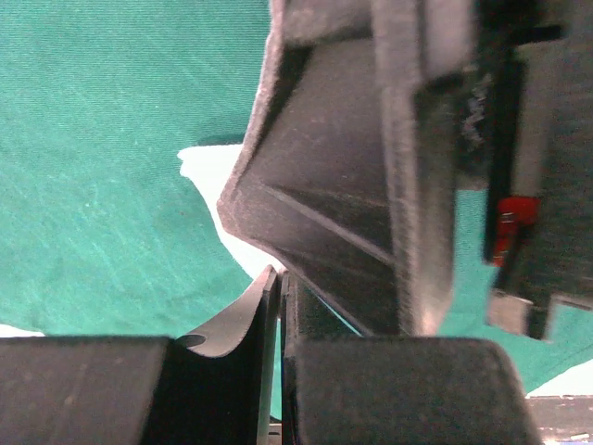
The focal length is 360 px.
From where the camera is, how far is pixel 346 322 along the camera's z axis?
0.09m

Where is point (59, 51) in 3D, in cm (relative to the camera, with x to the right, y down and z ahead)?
(-9.2, -6.7, 13.7)

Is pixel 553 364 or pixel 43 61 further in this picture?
pixel 553 364

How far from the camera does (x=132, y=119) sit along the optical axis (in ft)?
0.49

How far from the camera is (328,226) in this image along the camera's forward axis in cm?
8.7

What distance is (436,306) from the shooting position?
3.04 inches

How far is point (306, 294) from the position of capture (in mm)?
106

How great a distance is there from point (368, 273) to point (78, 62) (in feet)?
0.45

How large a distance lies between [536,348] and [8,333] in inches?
13.44

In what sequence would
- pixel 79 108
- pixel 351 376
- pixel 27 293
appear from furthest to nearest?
pixel 27 293, pixel 79 108, pixel 351 376

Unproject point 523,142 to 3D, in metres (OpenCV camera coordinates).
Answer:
(0.041, -0.016, 0.066)

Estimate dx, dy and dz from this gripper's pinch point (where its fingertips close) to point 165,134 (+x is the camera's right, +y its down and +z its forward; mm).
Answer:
(-49, -57, 3)

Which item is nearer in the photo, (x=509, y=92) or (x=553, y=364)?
(x=509, y=92)

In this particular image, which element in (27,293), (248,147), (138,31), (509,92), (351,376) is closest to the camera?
(351,376)

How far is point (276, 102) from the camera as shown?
77 millimetres

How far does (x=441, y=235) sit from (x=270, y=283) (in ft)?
0.20

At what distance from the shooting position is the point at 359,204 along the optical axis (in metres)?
0.08

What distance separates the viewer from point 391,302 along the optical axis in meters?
0.08

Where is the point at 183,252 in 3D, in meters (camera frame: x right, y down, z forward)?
(-0.061, 0.013, 0.191)

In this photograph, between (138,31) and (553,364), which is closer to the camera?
(138,31)

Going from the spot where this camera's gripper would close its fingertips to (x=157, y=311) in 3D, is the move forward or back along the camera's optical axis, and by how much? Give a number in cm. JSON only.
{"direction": "forward", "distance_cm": 7.1}

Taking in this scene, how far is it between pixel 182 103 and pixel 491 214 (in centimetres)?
11.9

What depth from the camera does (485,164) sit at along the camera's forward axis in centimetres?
7.4

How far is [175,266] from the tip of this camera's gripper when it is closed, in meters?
0.08

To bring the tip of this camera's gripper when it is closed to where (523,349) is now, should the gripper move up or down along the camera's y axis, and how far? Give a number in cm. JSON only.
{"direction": "down", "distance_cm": 4.9}

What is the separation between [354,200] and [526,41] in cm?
4.1

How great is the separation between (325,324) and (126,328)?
197mm
